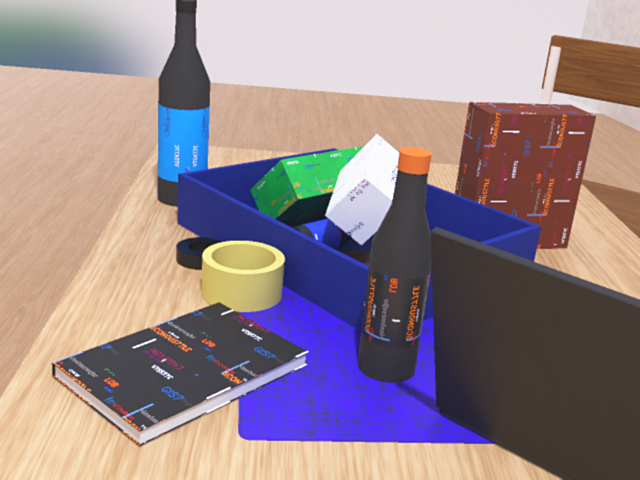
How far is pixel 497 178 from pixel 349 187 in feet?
0.808

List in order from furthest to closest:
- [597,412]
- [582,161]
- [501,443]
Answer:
[582,161] > [501,443] > [597,412]

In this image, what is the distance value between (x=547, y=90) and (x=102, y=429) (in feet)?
6.181

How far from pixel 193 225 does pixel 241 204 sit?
4.75 inches

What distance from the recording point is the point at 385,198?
3.132 feet

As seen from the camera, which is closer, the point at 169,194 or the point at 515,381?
the point at 515,381

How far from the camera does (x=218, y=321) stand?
844mm

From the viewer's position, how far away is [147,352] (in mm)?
773

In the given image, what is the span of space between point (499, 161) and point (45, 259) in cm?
187.0

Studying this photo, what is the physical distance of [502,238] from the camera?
980mm

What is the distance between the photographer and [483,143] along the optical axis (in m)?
1.077

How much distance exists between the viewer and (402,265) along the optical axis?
0.741 metres

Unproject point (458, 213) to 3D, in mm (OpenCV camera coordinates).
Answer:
(197, -38, 1121)

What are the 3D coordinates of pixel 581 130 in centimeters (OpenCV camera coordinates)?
(36.6, -15.3, 110.5)

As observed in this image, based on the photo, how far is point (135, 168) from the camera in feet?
11.524

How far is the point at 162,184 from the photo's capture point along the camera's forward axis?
1.199 metres

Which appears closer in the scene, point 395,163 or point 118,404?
point 118,404
